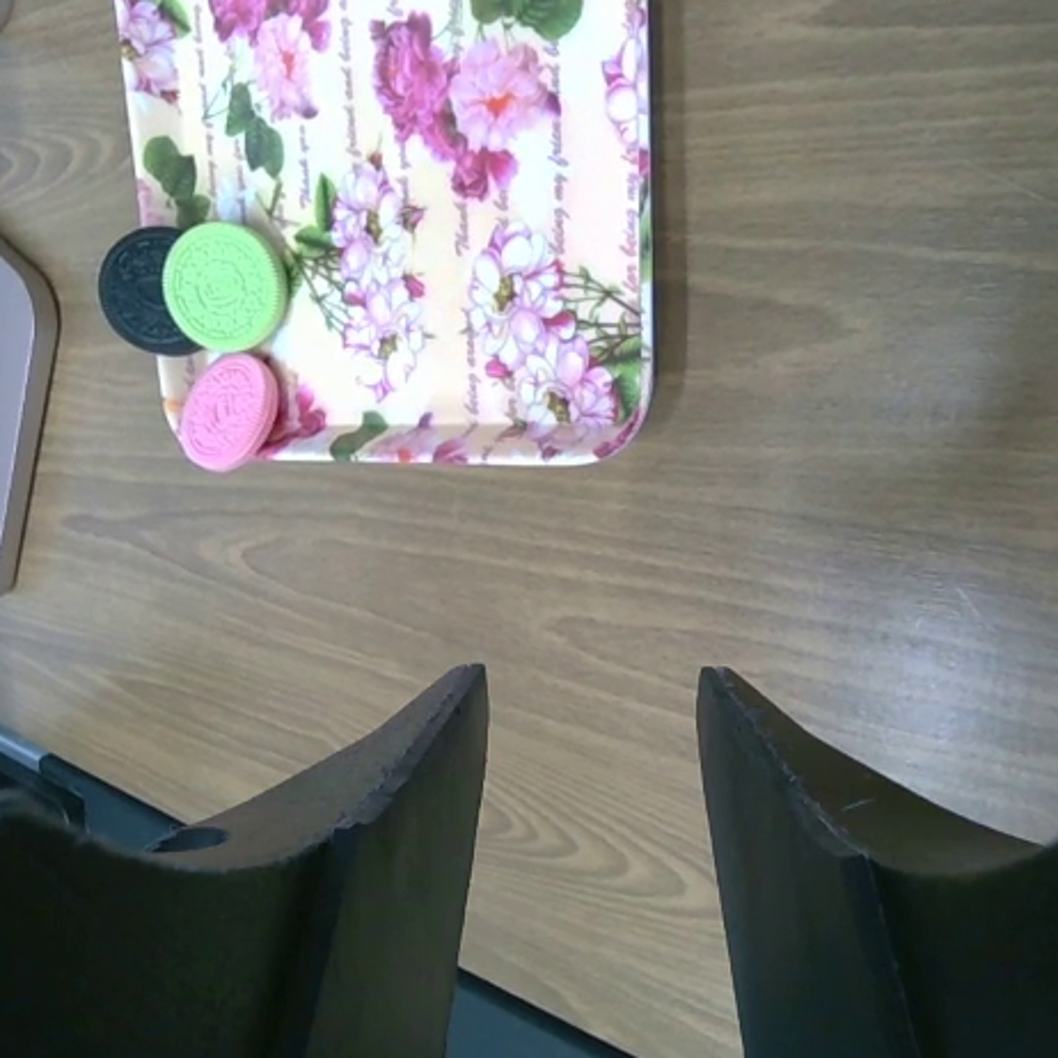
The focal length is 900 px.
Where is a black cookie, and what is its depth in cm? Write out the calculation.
Location: (133, 305)
Edge pixels: (133, 233), (155, 354)
Size in pixels = √((155 - 133)² + (354 - 233)²) = 123 px
Actual size ≈ 4.4 cm
Distance = focal length · actual size / size in pixels = 900 · 4.4 / 123 = 32.2 cm
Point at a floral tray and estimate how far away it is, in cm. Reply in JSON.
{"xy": [438, 149], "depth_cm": 27.4}
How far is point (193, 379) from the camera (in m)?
0.348
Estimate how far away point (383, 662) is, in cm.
33.4
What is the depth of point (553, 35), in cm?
24.7
